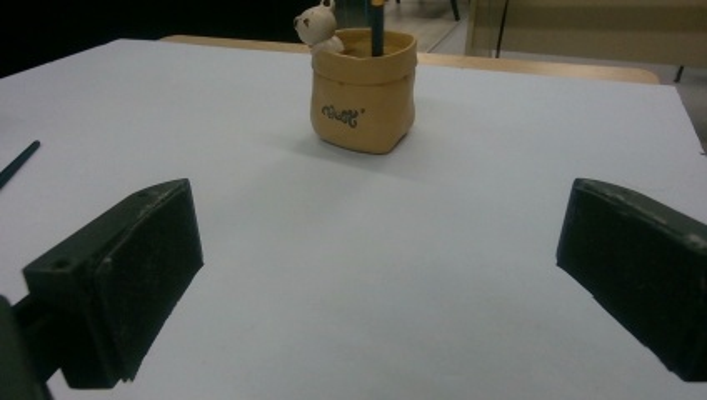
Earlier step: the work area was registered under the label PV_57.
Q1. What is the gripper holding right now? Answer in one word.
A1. Nothing

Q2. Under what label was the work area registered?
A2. PV_57

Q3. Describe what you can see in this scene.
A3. A tan, pouch-shaped holder with a small white animal figure on its rim stands on a white tabletop, with a dark pencil-like stick in it. Another dark, thin stick lies near the left edge, and two black gripper jaws are open in the foreground. Part of a room with a pale floor shows in the background.

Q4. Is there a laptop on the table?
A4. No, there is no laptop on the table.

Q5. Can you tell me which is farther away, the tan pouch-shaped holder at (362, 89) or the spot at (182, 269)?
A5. tan pouch-shaped holder at (362, 89)

